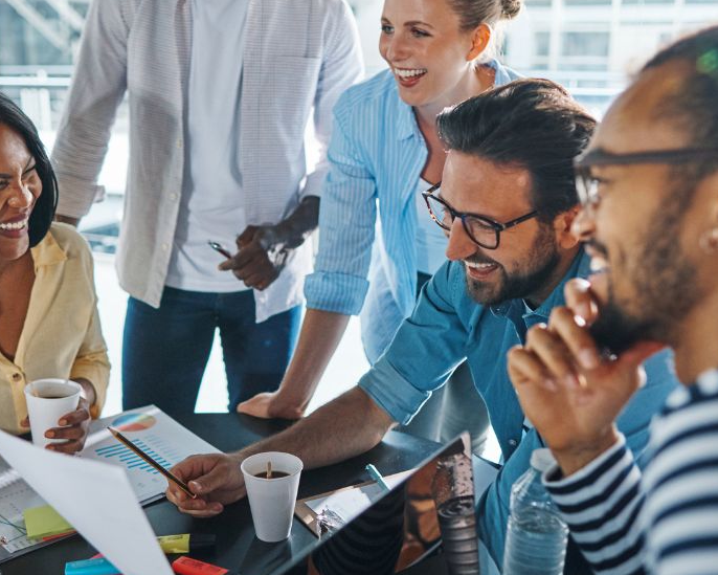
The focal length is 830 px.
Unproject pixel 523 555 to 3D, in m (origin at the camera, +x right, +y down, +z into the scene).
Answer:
(0.20, 0.32, 1.00)

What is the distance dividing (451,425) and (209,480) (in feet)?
3.26

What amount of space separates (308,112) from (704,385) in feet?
5.74

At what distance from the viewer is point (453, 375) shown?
2.09 metres

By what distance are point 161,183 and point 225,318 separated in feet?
1.30

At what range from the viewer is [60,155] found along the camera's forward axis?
2.15 metres

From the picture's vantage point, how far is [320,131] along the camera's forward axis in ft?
7.63

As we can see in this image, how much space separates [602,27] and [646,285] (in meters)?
3.51

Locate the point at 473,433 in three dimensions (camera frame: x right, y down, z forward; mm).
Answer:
(295, 375, 2150)

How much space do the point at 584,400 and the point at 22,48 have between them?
4064 millimetres

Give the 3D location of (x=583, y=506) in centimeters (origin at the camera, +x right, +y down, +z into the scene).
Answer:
(25, 24, 92)

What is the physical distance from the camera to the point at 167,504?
128 centimetres

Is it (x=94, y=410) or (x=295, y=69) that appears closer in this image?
(x=94, y=410)

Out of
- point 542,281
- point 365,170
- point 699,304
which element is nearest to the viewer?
point 699,304

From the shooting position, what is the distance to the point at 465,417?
2.11 m

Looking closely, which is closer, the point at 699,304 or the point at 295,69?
the point at 699,304

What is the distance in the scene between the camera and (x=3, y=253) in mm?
1604

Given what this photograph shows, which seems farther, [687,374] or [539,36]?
[539,36]

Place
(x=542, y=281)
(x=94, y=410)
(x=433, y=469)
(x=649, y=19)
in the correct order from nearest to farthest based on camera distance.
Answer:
(x=433, y=469) < (x=542, y=281) < (x=94, y=410) < (x=649, y=19)

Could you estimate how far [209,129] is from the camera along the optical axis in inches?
86.3

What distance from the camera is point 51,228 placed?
5.84 ft

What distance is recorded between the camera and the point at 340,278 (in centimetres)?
196

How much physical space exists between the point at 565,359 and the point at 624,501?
17cm
